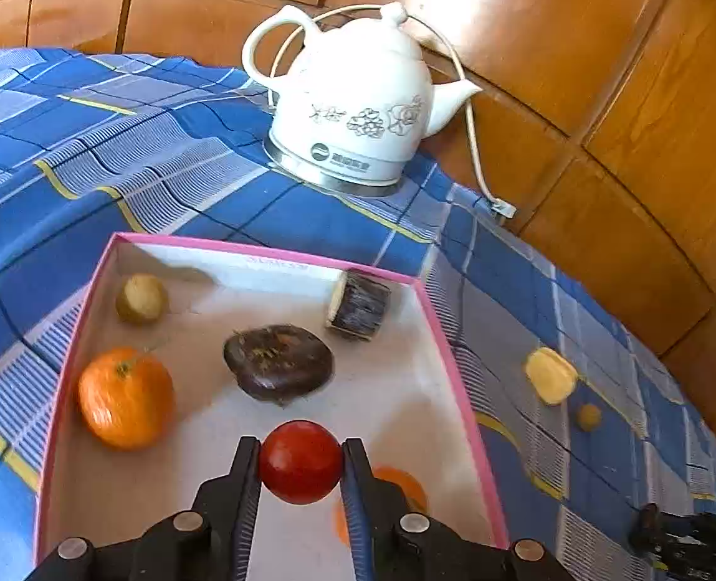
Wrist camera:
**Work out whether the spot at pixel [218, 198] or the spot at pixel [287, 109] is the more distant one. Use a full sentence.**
Between the spot at pixel [218, 198] and the spot at pixel [287, 109], the greater distance from the camera belongs to the spot at pixel [287, 109].

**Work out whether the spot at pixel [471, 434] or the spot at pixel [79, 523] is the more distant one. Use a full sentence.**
Between the spot at pixel [471, 434] and the spot at pixel [79, 523], the greater distance from the camera belongs to the spot at pixel [471, 434].

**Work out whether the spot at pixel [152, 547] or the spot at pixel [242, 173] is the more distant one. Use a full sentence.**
Between the spot at pixel [152, 547] and the spot at pixel [242, 173], the greater distance from the camera belongs to the spot at pixel [242, 173].

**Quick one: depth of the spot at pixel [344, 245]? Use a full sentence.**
Measured from the camera, the spot at pixel [344, 245] is 0.297 m away.

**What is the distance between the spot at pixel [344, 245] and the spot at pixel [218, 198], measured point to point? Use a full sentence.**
The spot at pixel [218, 198] lies at a distance from the spot at pixel [344, 245] of about 0.105 m.

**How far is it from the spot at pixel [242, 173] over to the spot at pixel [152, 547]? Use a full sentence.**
distance from the spot at pixel [242, 173] to the spot at pixel [152, 547] is roughly 0.314 m

